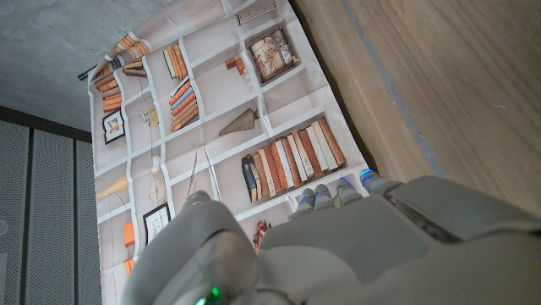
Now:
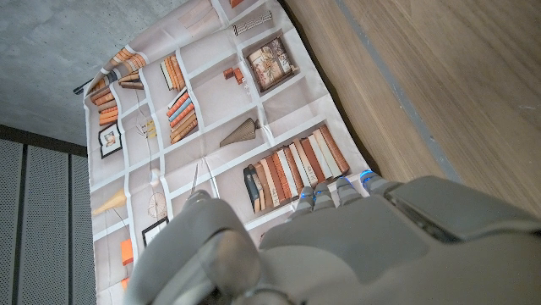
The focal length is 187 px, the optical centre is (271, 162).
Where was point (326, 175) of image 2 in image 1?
[323, 167]
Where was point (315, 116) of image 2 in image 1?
[314, 108]
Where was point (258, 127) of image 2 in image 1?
[257, 117]
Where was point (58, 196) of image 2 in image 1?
[64, 180]
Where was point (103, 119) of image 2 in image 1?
[107, 105]
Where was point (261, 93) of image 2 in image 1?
[262, 84]
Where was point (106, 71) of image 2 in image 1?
[110, 58]
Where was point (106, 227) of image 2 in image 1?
[110, 210]
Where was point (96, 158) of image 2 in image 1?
[100, 143]
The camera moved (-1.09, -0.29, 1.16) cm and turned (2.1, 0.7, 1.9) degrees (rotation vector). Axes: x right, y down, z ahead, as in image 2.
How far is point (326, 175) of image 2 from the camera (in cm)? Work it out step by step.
In image 1: (323, 167)
Lens distortion: small
Corrected for the turn = (323, 167) rotated by (-2.1, -0.7, -1.9) degrees = (321, 172)
Shift in x = 321 − 326 = -5 px, too small to triangulate
Estimated depth ≈ 45.5 cm
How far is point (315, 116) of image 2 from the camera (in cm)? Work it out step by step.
In image 1: (314, 108)
Lens distortion: small
Corrected for the turn = (314, 108) rotated by (-2.1, -0.7, -1.9) degrees = (310, 114)
Shift in x = 310 − 315 = -5 px, too small to triangulate
Estimated depth ≈ 49.8 cm
